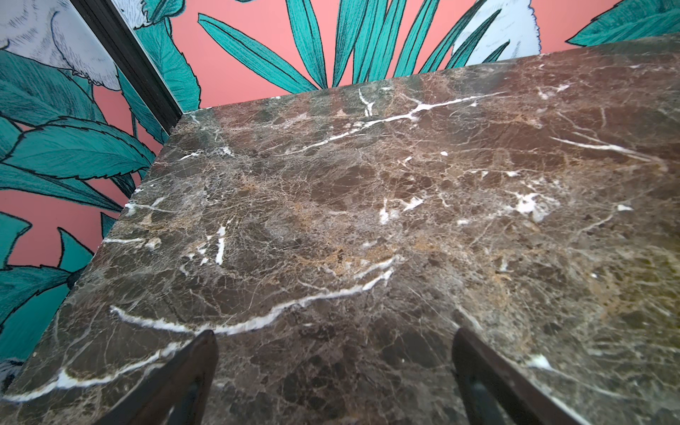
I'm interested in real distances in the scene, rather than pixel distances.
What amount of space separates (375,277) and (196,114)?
0.358m

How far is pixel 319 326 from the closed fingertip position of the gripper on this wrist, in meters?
0.073

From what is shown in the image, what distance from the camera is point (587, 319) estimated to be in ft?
0.468

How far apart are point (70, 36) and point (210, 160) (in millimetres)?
215

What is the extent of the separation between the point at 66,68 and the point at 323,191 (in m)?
0.334

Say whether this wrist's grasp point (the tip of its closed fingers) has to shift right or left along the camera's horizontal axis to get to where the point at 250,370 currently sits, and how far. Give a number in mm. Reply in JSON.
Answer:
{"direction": "left", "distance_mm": 52}

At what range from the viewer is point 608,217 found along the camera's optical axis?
7.06 inches

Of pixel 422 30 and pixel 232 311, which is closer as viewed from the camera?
pixel 232 311

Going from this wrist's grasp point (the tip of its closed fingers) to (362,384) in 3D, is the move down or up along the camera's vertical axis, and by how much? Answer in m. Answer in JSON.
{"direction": "down", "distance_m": 0.047}

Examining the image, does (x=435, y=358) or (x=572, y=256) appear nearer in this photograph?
(x=435, y=358)

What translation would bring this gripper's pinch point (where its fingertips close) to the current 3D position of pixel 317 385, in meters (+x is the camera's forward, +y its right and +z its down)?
(0.048, -0.009, 0.049)

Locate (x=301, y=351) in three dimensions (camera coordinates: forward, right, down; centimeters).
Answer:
(15.4, -2.1, 8.8)

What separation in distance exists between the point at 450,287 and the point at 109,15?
496 millimetres

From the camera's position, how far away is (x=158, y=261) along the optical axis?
21.3 centimetres

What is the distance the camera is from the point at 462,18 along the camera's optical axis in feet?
1.124

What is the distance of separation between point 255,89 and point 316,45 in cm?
12.1

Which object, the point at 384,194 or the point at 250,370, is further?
the point at 384,194

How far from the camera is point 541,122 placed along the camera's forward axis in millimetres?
252

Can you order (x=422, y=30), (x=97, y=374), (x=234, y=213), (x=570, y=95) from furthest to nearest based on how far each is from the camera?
1. (x=422, y=30)
2. (x=570, y=95)
3. (x=234, y=213)
4. (x=97, y=374)

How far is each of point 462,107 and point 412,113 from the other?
5.9 cm

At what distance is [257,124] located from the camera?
329 mm

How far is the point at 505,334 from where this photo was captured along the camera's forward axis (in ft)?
0.472

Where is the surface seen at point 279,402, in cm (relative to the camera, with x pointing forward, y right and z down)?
(13.9, -3.1, 10.8)

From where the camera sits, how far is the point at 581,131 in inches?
9.28

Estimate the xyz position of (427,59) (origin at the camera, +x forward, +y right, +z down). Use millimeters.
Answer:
(379, 149, -217)

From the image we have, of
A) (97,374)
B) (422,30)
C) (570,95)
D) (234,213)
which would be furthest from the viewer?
(422,30)

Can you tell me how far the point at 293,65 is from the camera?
378 mm
